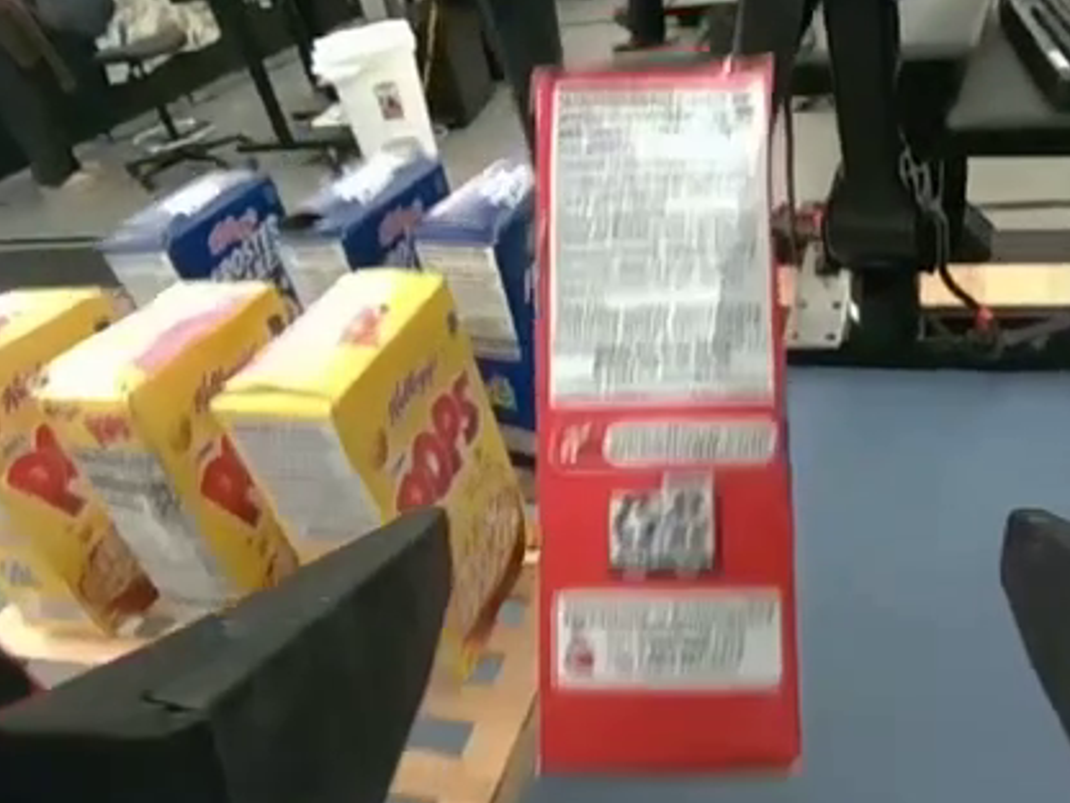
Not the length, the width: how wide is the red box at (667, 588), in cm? I'd say 3.8 cm.
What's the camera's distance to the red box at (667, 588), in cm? Depth: 12.9 cm.
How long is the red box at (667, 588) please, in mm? 111 mm.
